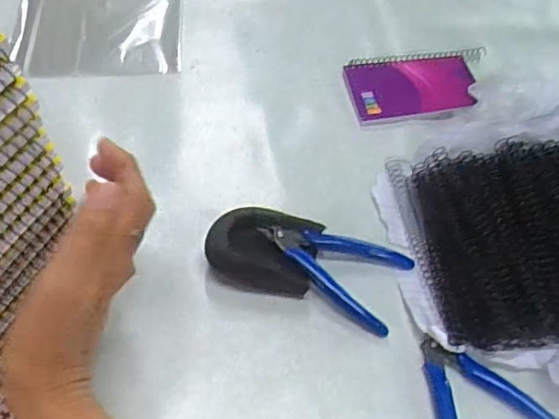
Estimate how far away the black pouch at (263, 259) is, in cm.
43.2
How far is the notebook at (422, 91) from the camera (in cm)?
55.3
